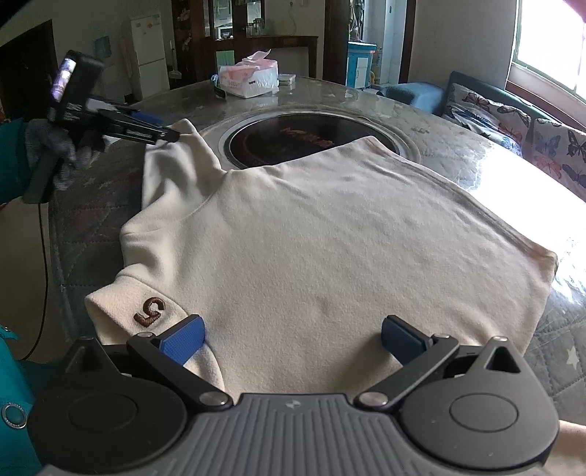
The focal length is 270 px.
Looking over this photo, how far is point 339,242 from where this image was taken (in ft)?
0.675

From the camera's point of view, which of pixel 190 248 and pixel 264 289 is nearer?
pixel 264 289

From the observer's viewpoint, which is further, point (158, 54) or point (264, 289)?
point (158, 54)

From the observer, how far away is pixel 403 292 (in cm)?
17.5

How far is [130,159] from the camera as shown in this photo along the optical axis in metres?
0.322

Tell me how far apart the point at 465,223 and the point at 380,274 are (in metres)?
0.121

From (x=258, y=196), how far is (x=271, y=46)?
7.340 ft

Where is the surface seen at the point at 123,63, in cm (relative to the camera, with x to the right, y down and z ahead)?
(-251.3, -281.4, 270.0)

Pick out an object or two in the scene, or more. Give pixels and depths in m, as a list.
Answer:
- cream sweatshirt (322,234): 0.212 m
- tissue pack (249,79): 0.475 m
- dark inset hob (293,143): 0.344 m
- fridge (150,48): 2.522 m
- marble table (458,154): 0.347 m

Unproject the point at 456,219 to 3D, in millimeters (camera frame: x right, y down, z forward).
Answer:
(158, -33, 229)

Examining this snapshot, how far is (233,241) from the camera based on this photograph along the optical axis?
0.666 feet

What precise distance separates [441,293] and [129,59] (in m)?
4.429

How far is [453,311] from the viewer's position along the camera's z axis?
16.1cm

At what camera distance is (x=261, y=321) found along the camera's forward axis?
15.9 cm

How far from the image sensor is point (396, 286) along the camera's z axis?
178 mm

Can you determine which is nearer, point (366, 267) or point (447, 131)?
point (366, 267)

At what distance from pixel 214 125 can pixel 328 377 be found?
405 millimetres

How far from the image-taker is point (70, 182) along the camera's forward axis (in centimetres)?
23.4
